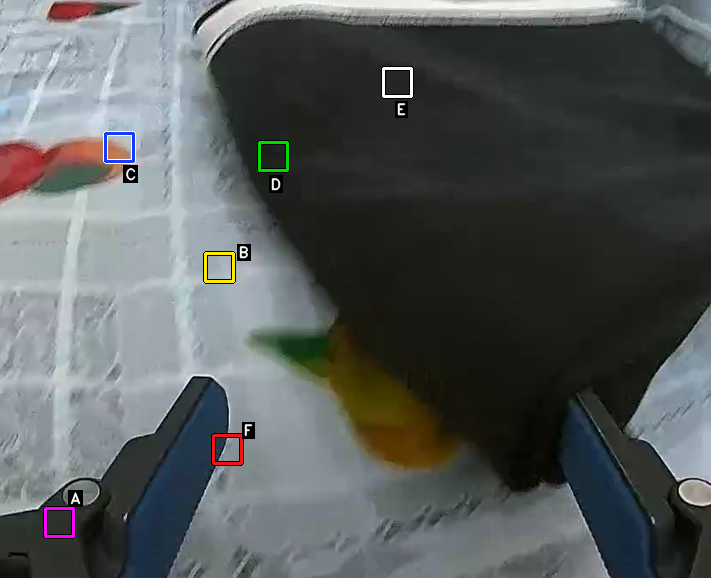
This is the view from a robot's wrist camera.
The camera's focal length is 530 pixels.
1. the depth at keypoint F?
around 14.5 cm
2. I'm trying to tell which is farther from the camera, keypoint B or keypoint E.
keypoint E
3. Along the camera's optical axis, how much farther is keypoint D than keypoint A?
around 13.7 cm
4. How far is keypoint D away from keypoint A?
around 16.3 cm
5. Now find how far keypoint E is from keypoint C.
around 13.4 cm
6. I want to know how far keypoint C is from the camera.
around 22.9 cm
